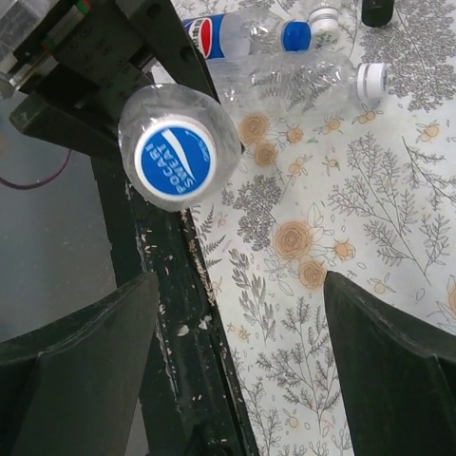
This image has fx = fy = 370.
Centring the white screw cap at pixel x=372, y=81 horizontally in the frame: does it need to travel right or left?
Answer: left
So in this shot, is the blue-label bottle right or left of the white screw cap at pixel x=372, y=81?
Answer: left
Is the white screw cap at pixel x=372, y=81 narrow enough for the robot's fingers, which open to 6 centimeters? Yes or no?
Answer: Yes.
